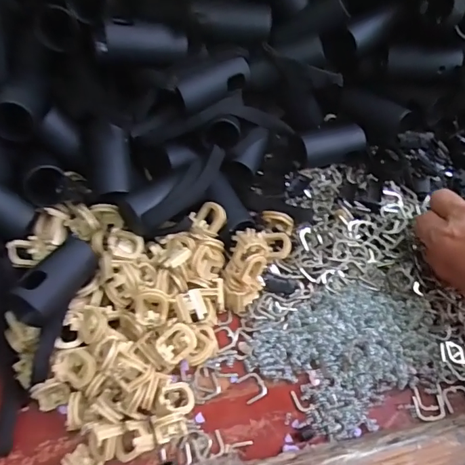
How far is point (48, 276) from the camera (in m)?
0.31
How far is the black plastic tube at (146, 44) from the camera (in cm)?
34.7
